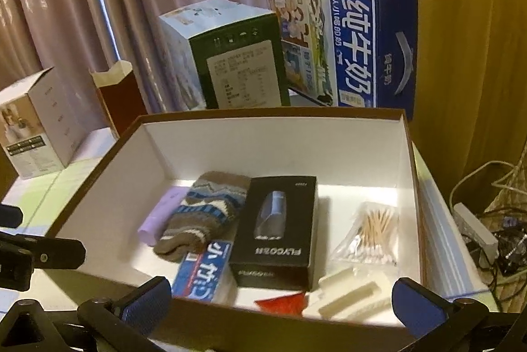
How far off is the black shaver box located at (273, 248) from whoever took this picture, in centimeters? About 32.5 cm
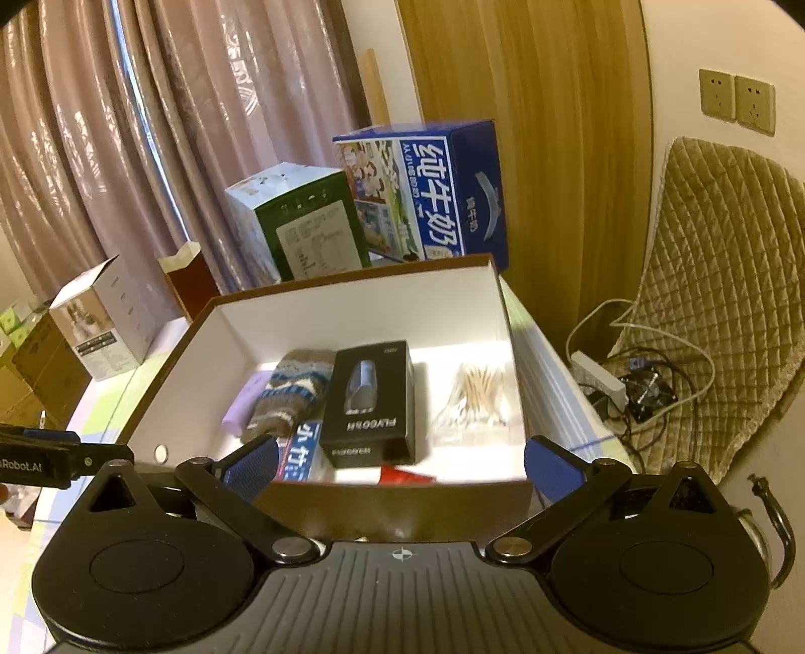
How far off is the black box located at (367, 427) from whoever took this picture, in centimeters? About 32.1 cm
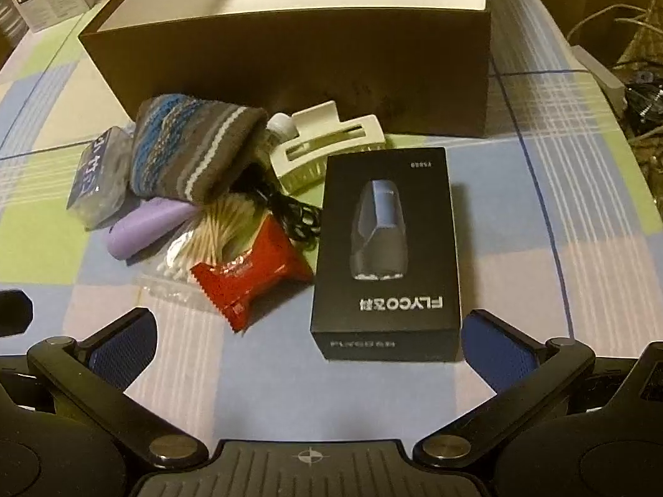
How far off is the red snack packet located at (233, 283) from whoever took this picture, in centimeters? About 28.7 cm
